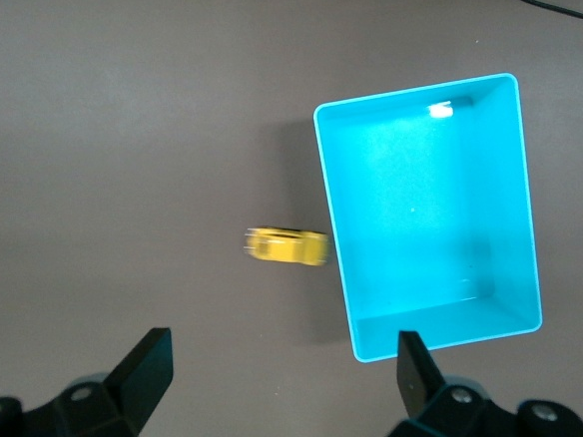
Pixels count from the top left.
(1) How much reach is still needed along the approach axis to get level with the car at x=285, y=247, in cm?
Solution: 36.4 centimeters
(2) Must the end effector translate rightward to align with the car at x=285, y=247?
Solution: No
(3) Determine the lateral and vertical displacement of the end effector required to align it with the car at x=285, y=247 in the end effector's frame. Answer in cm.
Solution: Left 2.5 centimeters; down 5.0 centimeters
